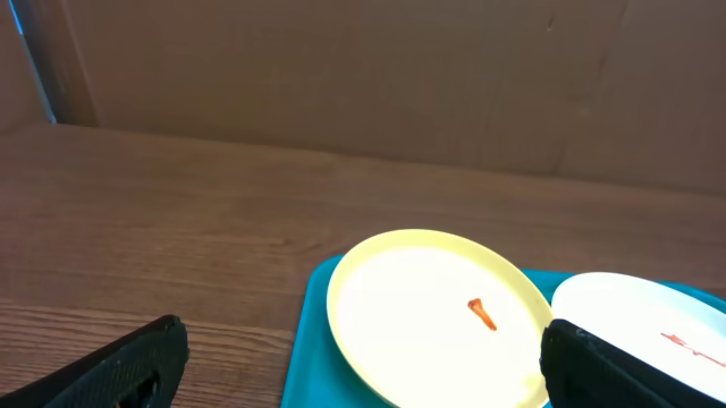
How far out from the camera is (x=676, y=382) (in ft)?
0.207

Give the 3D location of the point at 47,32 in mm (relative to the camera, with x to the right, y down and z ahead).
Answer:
(-472, -257, 542)

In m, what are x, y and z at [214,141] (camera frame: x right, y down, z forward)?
(-0.252, -0.108, 0.616)

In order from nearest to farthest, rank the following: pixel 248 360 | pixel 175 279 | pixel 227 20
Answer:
pixel 248 360 < pixel 175 279 < pixel 227 20

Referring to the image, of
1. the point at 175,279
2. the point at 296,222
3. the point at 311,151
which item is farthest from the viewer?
the point at 311,151

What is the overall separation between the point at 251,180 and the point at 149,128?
0.834ft

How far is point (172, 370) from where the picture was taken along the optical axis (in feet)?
0.293

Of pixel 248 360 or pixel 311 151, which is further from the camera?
pixel 311 151

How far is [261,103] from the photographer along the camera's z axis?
57.9 cm

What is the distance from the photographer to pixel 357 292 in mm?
310

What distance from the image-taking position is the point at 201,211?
0.427 m

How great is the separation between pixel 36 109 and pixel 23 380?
1.801 ft

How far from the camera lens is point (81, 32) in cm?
53.8

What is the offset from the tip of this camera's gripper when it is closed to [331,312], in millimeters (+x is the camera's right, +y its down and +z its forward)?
(-24, 46, 178)

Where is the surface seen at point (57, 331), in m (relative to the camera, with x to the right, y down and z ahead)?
(-0.230, 0.094, 0.272)

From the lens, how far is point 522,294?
1.057 feet

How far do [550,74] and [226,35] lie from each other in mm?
476

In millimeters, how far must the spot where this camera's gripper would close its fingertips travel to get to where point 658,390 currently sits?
61

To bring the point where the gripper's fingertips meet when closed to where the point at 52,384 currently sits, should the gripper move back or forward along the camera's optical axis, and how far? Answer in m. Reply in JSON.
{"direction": "back", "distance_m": 0.036}

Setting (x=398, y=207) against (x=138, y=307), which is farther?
(x=398, y=207)

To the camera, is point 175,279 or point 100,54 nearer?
point 175,279

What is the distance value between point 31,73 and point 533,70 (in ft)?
2.553

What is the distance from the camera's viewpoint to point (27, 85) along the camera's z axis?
1.894ft

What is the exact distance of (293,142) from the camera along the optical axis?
0.611 metres

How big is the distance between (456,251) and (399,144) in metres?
0.289

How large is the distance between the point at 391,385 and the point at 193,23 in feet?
1.770

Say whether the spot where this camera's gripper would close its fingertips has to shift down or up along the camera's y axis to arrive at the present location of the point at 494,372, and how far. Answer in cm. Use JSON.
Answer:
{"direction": "down", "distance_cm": 9.1}
